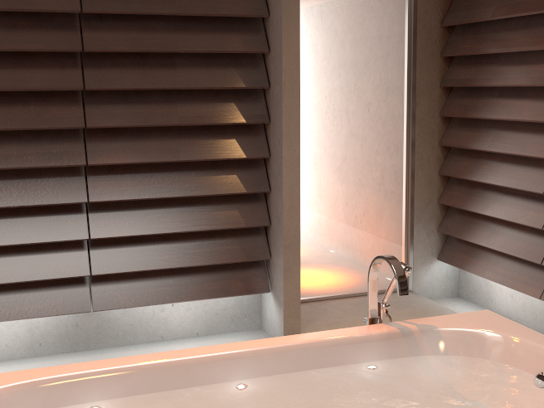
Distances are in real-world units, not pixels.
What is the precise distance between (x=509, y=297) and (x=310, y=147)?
150 centimetres

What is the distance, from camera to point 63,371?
2205 mm

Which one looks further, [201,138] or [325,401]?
[201,138]

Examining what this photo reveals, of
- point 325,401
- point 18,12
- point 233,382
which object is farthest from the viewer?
point 18,12

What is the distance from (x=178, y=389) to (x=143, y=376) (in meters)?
0.12

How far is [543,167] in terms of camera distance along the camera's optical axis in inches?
156

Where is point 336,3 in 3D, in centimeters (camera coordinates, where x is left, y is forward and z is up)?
(-39, 440, 121)

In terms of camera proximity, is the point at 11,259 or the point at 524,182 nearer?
the point at 11,259

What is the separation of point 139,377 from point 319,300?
250cm

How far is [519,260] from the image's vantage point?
423cm

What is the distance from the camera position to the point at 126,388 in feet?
7.33

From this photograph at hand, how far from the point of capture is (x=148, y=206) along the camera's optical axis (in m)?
3.89

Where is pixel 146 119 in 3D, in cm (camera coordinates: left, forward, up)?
(65, 375, 43)

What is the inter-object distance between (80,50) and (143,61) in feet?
1.11

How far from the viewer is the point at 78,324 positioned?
13.0 ft

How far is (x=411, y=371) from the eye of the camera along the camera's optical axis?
242 centimetres

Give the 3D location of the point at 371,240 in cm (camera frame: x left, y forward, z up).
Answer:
(-64, 473, -23)

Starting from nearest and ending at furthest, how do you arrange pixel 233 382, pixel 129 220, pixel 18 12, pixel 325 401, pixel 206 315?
pixel 325 401 < pixel 233 382 < pixel 18 12 < pixel 129 220 < pixel 206 315

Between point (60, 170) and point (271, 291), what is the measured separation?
52.4 inches

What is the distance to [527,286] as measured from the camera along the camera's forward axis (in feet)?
13.4

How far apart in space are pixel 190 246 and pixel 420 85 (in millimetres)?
1827

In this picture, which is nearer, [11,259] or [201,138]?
[11,259]

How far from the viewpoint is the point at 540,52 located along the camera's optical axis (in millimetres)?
3962
